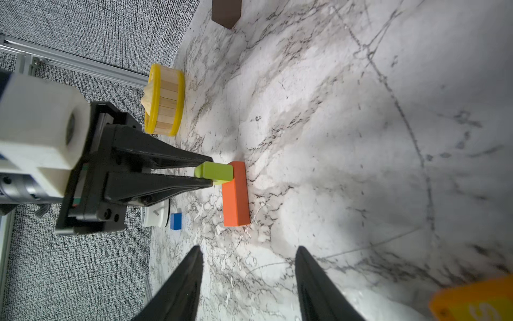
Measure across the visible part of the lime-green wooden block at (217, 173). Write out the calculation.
Actual size ≈ 3.8 cm
Edges: (194, 170), (233, 176)
Size in pixels = √((233 − 194)² + (176 − 170)²) = 39 px
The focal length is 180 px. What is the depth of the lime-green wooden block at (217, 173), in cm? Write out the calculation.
Distance = focal length × actual size ÷ size in pixels = 180 × 3.8 ÷ 39 = 17.5 cm
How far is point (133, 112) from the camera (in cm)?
74.5
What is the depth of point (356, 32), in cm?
10.5
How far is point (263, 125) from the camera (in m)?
0.171
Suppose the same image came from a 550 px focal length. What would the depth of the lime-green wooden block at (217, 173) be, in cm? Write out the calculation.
Distance = focal length × actual size ÷ size in pixels = 550 × 3.8 ÷ 39 = 53.6 cm
